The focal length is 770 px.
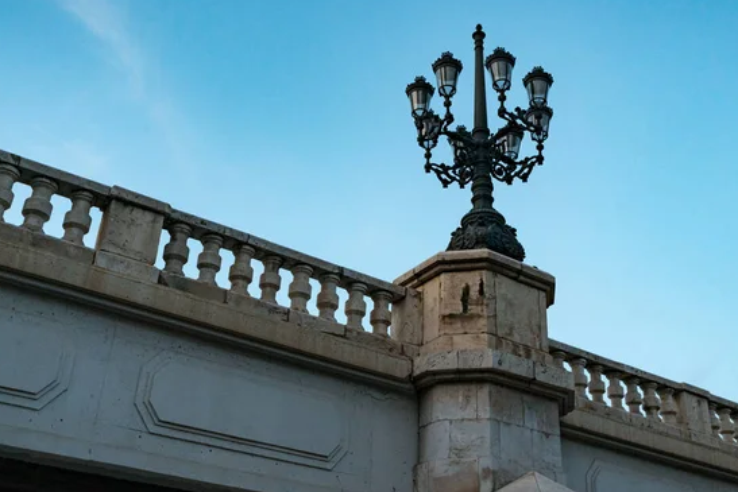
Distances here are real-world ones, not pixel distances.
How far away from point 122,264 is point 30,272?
2.31 feet

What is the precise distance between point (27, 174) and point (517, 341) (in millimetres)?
4584

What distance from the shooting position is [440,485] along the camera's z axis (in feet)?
22.2

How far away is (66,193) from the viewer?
6298 mm

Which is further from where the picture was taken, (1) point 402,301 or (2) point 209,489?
(1) point 402,301

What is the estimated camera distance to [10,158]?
6.01 m

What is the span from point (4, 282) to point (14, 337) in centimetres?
41

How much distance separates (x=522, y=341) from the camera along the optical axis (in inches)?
295

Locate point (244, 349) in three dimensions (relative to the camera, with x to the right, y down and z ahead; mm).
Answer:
(-1047, 877, 6512)

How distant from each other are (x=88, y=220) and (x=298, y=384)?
2.23m

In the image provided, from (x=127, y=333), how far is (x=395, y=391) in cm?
256

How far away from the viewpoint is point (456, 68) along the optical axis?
9.74 metres

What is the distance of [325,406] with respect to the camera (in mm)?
6798

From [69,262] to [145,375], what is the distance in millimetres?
1043

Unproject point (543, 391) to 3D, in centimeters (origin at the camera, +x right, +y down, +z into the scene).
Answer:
(165, 138, 731)

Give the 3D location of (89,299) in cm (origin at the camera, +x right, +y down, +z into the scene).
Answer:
(-213, 41, 587)

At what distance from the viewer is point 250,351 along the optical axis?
6.54 meters

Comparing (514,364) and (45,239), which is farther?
(514,364)

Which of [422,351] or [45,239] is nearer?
[45,239]

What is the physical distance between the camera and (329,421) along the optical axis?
6763mm

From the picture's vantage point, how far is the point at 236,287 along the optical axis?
6.75 meters
